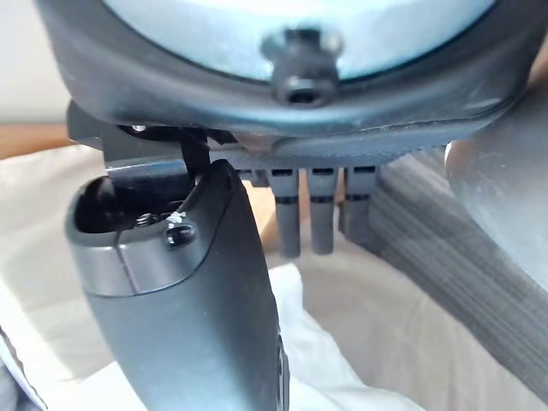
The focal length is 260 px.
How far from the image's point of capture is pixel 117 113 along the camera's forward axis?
5.3cm

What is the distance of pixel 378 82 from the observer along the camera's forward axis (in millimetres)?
47

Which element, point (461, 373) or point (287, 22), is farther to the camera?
point (461, 373)

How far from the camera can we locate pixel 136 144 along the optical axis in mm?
58

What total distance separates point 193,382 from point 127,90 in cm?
6.4

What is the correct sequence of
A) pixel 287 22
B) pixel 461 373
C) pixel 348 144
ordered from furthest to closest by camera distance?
pixel 461 373
pixel 348 144
pixel 287 22

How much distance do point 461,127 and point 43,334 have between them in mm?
331

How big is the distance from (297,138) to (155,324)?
0.177ft

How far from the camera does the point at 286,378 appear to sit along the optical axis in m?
0.109

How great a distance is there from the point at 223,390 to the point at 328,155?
68 mm

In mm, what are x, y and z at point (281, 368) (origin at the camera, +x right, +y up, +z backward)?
(1, -56, -91)

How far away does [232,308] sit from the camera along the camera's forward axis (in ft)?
0.202

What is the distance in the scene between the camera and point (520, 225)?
8.1 cm

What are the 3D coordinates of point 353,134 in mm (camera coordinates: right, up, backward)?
(20, 20, -69)

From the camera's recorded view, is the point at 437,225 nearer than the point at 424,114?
No

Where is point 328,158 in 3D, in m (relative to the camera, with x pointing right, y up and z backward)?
(0.015, 0.016, -0.082)

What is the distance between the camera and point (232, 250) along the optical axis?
0.062 meters

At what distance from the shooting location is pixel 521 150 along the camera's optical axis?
0.242ft

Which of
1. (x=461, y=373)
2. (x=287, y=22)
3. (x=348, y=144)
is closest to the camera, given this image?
(x=287, y=22)

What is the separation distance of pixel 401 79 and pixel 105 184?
0.219 ft

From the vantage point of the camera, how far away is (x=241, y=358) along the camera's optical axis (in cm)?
6.5

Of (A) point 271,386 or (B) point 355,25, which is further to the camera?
(A) point 271,386

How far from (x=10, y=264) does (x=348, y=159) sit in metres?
0.336
